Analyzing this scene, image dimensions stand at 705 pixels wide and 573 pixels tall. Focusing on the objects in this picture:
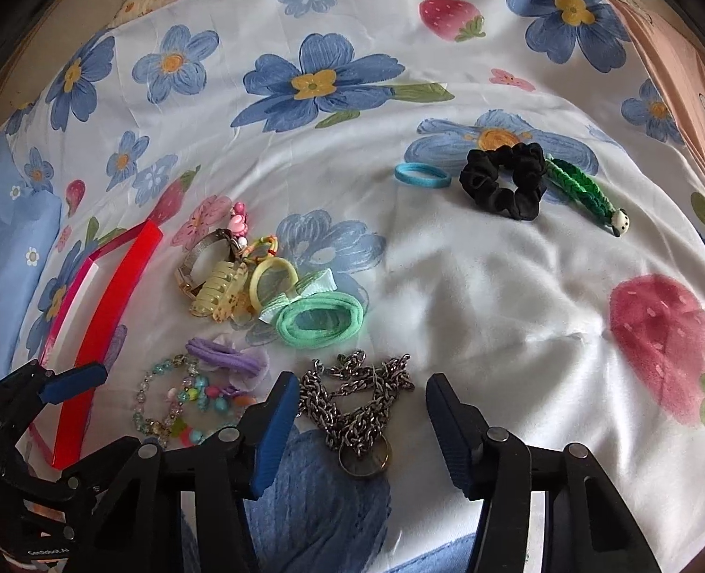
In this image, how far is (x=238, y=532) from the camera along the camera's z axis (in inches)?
1.58

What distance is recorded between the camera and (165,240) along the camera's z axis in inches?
10.89

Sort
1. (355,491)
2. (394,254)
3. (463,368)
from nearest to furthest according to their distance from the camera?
(355,491), (463,368), (394,254)

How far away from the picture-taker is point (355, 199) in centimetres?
20.8

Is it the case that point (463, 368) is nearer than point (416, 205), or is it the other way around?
point (463, 368)

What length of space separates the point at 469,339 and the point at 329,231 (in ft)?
0.38

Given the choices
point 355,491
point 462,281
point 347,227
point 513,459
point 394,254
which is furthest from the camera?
point 347,227

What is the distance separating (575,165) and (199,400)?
331 millimetres

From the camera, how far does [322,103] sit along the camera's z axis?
35.5 cm

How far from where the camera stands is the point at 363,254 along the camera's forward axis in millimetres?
178

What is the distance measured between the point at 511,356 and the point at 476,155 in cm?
13.9

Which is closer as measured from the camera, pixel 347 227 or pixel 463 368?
pixel 463 368

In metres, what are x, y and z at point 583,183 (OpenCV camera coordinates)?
(0.175, -0.082, 0.159)

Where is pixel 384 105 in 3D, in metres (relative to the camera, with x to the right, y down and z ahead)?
(0.038, -0.225, 0.308)

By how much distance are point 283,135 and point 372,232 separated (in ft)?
0.72

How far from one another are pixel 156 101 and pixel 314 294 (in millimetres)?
557

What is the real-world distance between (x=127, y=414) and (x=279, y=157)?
0.27 meters

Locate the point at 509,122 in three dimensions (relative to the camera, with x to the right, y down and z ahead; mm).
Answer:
(164, -178, 241)

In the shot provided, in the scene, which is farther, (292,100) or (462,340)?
(292,100)

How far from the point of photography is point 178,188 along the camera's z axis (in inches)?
13.21

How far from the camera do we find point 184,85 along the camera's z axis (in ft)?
1.22

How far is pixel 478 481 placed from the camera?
0.193ft

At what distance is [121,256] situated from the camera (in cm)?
30.5
